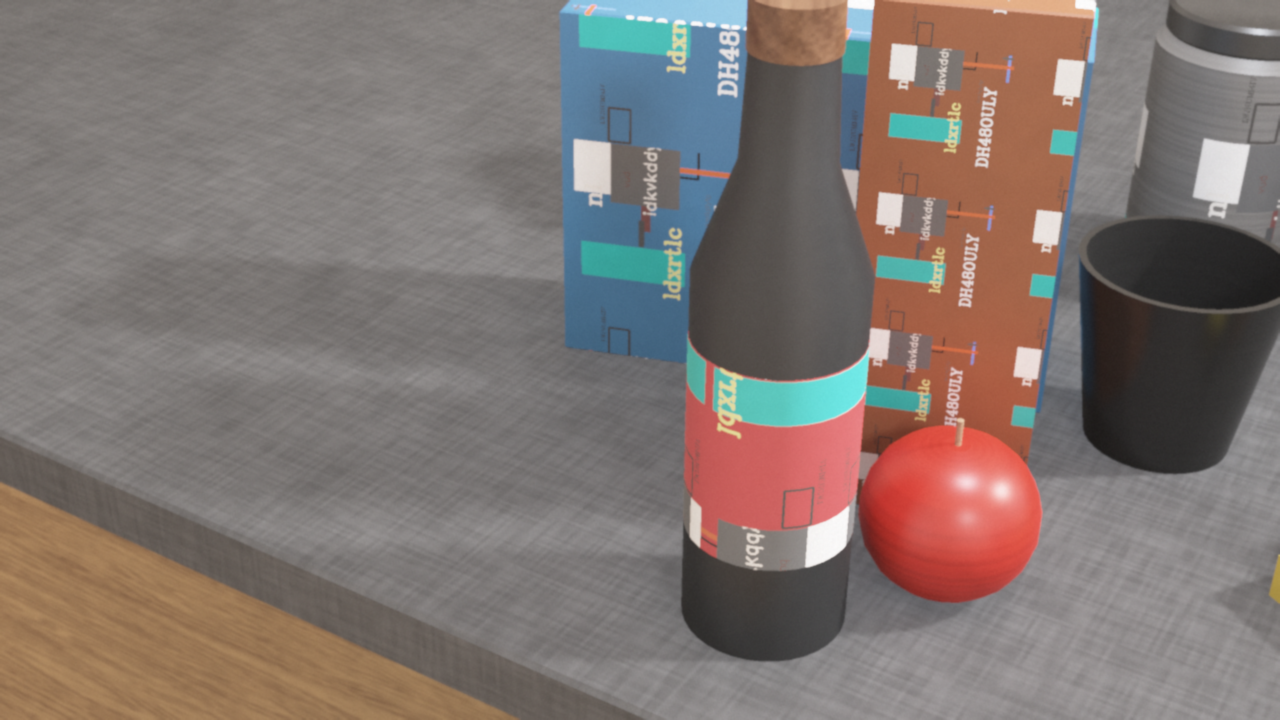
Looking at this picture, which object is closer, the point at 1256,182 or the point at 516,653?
the point at 516,653

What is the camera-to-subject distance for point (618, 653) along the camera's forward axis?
0.592 m

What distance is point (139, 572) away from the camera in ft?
5.881

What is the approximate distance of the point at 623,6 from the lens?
0.699 m

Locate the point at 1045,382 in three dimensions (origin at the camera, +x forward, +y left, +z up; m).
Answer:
(0.753, -0.182, -0.010)

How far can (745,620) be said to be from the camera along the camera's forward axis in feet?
1.906

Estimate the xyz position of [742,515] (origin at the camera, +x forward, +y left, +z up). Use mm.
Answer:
(559, -34, -52)

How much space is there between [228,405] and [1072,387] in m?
0.372

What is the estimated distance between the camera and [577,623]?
606 mm

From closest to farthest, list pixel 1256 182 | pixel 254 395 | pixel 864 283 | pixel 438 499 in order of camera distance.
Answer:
1. pixel 864 283
2. pixel 438 499
3. pixel 254 395
4. pixel 1256 182

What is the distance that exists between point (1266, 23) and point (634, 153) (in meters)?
0.300

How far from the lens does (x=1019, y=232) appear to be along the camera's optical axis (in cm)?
59.6

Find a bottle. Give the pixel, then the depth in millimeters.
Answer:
(777,356), 526 millimeters

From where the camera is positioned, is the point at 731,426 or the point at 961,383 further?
the point at 961,383

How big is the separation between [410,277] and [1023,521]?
0.363 m

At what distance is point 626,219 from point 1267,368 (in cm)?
30.0

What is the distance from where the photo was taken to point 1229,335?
2.118ft

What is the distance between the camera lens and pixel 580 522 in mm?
659
